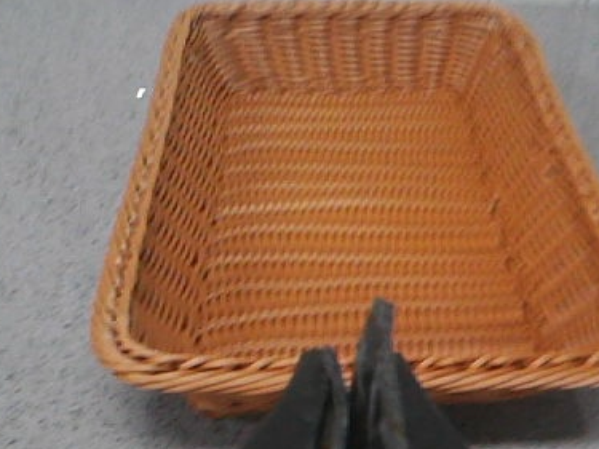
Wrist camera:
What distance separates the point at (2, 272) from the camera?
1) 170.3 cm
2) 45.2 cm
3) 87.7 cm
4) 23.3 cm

2

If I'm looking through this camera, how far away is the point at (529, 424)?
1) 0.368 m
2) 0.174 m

1

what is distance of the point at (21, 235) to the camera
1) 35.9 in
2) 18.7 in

2

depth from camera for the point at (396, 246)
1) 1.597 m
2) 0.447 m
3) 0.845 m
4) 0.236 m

2

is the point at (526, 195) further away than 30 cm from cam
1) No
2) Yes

2

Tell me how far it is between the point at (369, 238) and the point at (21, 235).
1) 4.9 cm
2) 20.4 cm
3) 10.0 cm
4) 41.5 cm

2

